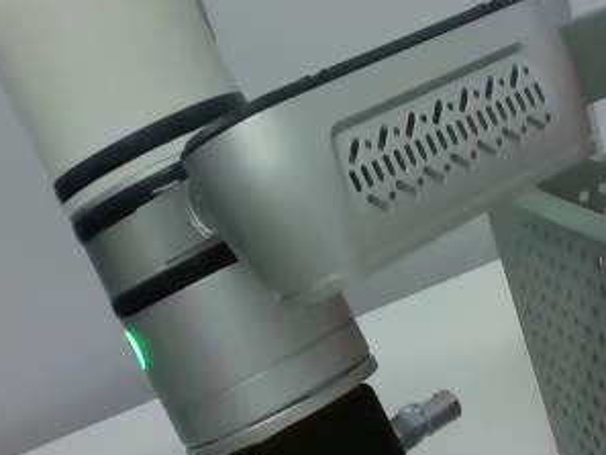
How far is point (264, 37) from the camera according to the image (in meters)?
0.858

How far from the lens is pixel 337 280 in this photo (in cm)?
31.8

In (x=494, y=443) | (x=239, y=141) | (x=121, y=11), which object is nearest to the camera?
(x=239, y=141)

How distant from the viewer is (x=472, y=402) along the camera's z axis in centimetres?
67.8

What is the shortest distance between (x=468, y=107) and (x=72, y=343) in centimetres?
58.7

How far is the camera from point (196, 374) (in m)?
0.350

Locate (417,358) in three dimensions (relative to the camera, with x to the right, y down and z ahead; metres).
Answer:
(0.070, 0.080, 0.759)

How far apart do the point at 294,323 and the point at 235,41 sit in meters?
0.530

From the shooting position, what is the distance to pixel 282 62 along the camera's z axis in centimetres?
86.4

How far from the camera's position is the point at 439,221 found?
32.7 centimetres

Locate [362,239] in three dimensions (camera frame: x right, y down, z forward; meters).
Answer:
(0.015, 0.003, 0.317)

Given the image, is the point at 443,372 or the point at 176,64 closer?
the point at 176,64

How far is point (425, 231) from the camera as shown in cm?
32.5

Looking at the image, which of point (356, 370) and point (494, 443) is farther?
point (494, 443)

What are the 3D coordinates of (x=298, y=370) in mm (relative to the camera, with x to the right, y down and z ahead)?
(-1, 40, 348)

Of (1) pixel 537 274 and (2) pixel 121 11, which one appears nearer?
(2) pixel 121 11

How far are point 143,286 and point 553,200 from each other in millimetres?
147

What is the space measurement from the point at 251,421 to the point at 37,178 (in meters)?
0.525

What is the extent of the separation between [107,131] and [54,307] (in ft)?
1.699

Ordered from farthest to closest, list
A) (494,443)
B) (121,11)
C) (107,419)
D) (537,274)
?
1. (107,419)
2. (494,443)
3. (537,274)
4. (121,11)

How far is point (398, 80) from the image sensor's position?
1.061 feet

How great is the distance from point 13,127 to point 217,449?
1.707 ft

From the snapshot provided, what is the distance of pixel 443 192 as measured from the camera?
1.073 feet
